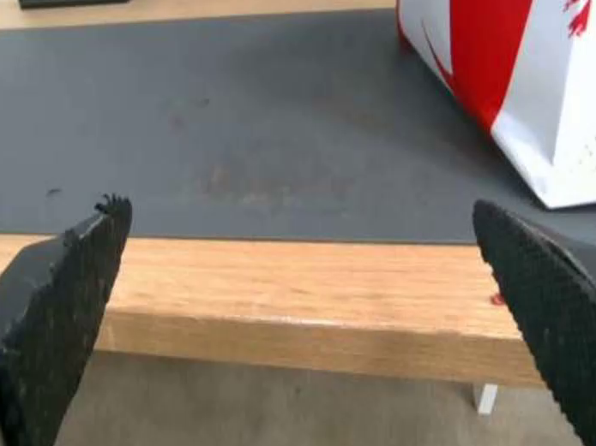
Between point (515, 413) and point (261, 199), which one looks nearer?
point (261, 199)

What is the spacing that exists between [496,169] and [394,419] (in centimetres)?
86.4

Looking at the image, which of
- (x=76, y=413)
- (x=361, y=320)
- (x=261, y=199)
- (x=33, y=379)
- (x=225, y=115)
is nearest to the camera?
(x=33, y=379)

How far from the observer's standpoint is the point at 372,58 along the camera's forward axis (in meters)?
0.427

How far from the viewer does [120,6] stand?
67.2 centimetres

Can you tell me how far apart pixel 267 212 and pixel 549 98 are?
15.9cm

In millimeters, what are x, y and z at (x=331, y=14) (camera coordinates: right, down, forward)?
(43, -204, 543)

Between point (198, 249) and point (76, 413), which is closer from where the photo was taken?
point (198, 249)

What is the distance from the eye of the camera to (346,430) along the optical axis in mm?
1022

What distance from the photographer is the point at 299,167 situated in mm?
289

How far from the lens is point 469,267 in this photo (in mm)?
221

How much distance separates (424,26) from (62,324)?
0.303 meters

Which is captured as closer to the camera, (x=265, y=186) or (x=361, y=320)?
(x=361, y=320)

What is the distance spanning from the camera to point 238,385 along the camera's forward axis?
110.4 centimetres

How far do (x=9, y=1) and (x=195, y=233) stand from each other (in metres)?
0.822

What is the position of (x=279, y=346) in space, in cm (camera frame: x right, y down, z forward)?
(-1.0, 4.5, 20.7)

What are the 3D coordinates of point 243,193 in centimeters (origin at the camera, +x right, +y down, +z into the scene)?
(-3.5, -1.5, 27.0)

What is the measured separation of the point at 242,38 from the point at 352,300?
354mm

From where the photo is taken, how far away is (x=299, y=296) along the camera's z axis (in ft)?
0.692

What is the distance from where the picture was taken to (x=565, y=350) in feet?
0.308

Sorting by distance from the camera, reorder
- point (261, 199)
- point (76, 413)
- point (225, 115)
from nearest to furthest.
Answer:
point (261, 199) → point (225, 115) → point (76, 413)

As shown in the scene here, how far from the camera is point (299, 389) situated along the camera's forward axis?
43.08 inches

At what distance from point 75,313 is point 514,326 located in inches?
7.17
